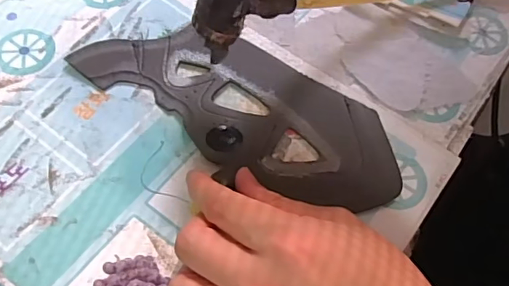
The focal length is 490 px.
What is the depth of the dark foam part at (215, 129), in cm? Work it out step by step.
Edges: (92, 43), (388, 203)
True size ≈ 23.0 cm
Size in the image = √((388 − 92)² + (203 − 43)²) = 336 px
Depth = focal length × true size ÷ size in the image = 490 × 23.0 ÷ 336 = 33.5 cm
